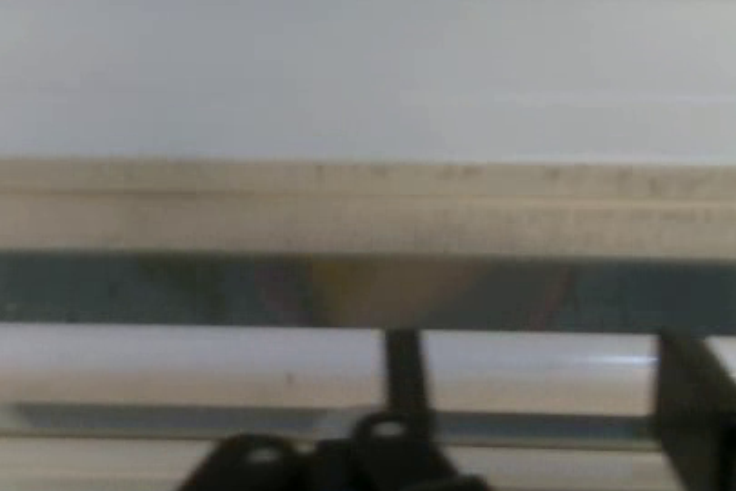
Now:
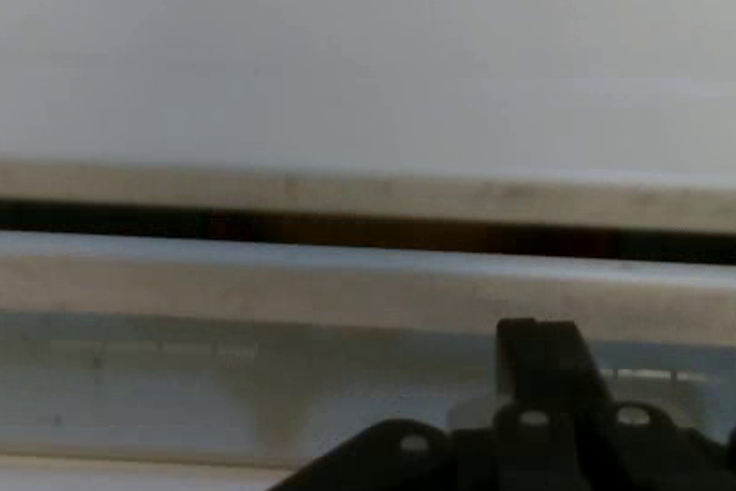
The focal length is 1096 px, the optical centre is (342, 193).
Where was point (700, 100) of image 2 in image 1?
[588, 104]
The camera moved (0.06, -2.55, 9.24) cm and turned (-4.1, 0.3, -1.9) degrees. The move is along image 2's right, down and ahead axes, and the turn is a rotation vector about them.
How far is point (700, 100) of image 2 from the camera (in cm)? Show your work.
Match in image 1: (588, 104)
Lens distortion: small
Corrected for the turn = (588, 104) rotated by (4.1, -0.3, 1.9) degrees = (588, 33)
Disparity in x = 588 − 700 = -112 px
Pixels from centre = 588 − 342 = 246 px
Depth = (focal length × move right − pixels from centre × move ahead) / disparity = (1096 × 0.06 − 246 × 9.24) / (-112) = (65.76 − 2273.04) / (-112) = -2207.28 / (-112) = 19.7 cm
